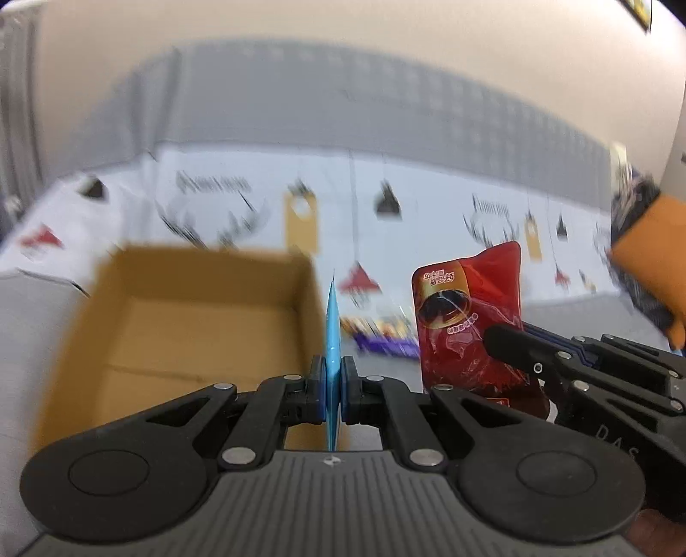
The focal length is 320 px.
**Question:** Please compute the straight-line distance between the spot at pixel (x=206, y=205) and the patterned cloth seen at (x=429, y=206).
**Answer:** Roughly 426mm in a straight line.

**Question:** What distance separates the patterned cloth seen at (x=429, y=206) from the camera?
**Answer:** Depth: 619mm.

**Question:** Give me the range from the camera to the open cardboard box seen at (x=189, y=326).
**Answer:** Maybe 412mm.

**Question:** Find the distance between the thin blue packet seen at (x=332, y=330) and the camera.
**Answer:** Around 148mm.

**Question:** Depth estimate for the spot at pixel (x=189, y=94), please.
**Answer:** 471mm from the camera.

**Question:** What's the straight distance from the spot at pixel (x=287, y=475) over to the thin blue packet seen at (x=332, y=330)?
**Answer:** Best guess: 95mm.

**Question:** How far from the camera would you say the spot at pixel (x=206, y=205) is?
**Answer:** I'd estimate 487mm.

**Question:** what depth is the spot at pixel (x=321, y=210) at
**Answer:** Roughly 547mm from the viewpoint.

